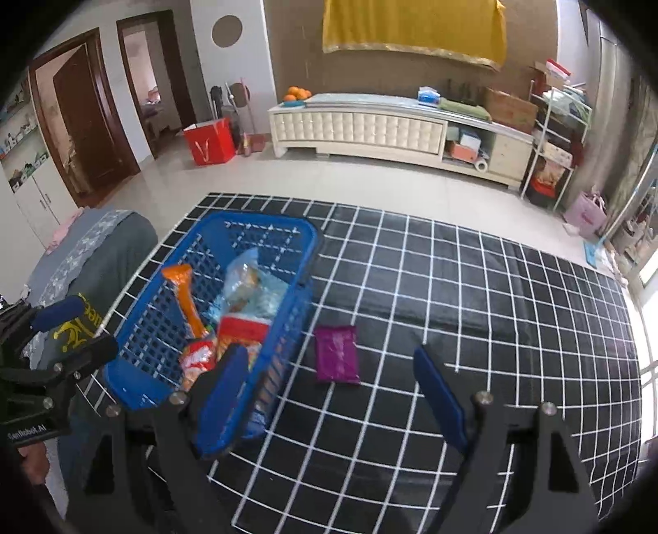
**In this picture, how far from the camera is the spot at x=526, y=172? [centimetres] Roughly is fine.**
~116 cm.

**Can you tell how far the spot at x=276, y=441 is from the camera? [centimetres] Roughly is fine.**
~25 cm.

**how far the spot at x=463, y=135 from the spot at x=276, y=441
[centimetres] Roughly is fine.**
~166 cm.

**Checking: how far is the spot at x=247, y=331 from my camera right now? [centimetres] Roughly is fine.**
~28 cm.

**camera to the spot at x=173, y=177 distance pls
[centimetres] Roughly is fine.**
~176 cm.

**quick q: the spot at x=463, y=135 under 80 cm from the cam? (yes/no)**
No.

